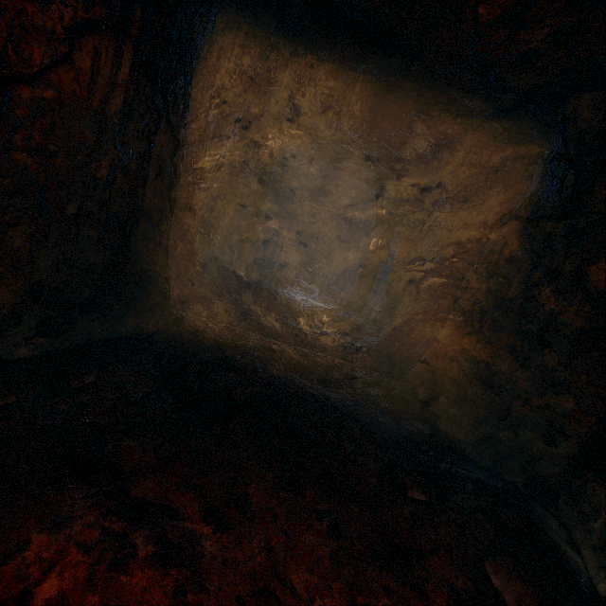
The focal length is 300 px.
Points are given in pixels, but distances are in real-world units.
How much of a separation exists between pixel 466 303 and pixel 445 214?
2.49 m

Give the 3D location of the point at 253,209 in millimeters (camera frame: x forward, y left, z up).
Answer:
(9453, 1551, 2910)

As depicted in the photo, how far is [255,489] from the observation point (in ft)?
8.63

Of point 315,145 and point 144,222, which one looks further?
point 315,145

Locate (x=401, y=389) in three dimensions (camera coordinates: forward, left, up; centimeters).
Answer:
(503, -164, -144)

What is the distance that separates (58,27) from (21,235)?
1.66 meters

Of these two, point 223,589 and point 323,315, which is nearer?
point 223,589

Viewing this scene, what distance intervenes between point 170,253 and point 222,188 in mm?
2965

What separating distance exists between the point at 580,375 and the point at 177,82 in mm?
5582

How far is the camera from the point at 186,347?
4219mm

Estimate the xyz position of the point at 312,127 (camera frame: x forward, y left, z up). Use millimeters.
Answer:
(7527, -247, 4364)

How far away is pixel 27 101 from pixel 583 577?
6.02 m

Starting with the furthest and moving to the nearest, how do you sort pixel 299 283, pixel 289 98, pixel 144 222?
1. pixel 299 283
2. pixel 289 98
3. pixel 144 222

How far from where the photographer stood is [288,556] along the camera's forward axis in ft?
7.03

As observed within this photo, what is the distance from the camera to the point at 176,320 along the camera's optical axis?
195 inches

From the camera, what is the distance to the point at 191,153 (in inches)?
202

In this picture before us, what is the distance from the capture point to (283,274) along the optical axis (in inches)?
462

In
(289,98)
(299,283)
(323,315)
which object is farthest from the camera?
(299,283)

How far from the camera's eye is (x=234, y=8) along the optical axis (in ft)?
13.4

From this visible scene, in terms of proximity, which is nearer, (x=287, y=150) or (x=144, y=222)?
(x=144, y=222)

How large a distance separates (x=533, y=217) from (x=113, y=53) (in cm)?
506

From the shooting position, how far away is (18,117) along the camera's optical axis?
7.50ft

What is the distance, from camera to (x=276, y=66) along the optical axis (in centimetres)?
506
